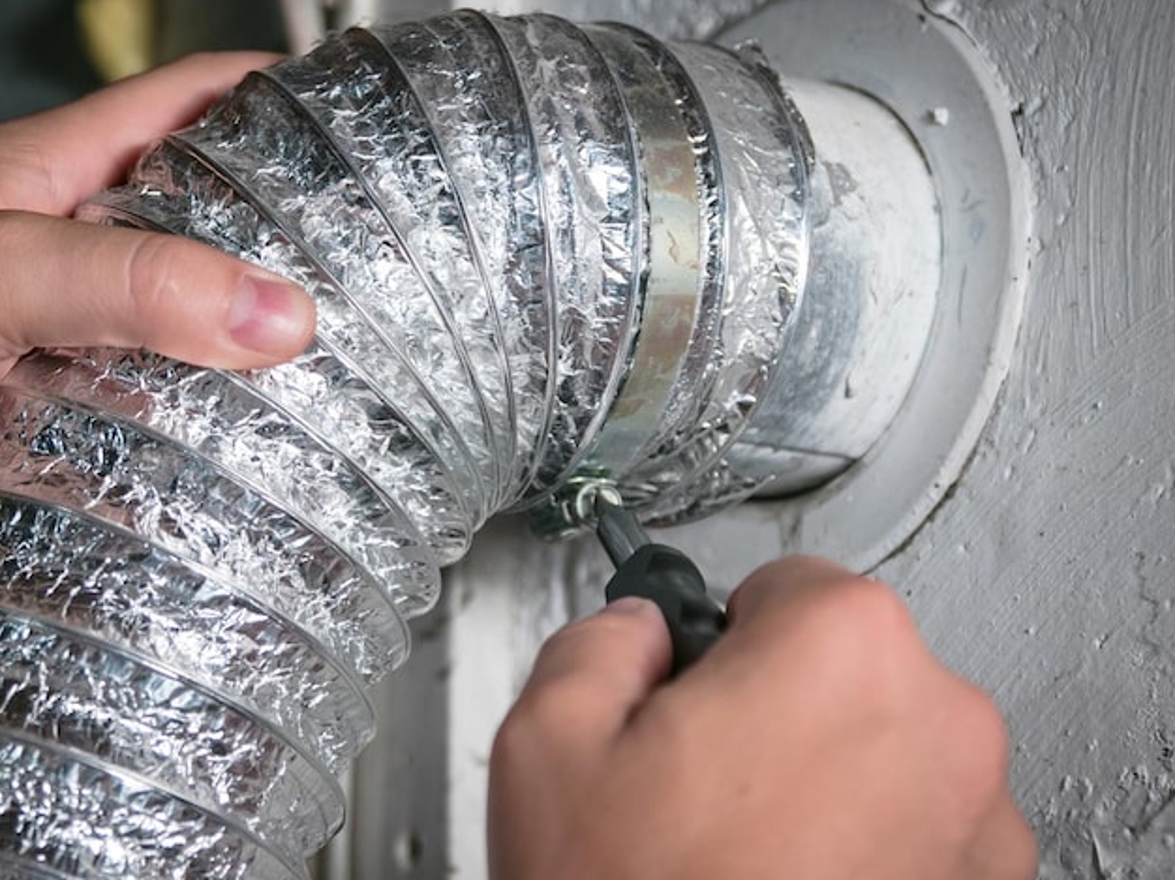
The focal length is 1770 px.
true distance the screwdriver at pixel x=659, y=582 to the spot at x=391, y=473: 2.6 inches
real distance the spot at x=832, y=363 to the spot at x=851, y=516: 2.0 inches
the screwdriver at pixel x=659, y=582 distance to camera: 15.6 inches
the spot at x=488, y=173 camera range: 15.7 inches
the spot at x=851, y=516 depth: 18.6 inches
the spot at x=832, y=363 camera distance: 17.6 inches
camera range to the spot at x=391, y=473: 15.6 inches
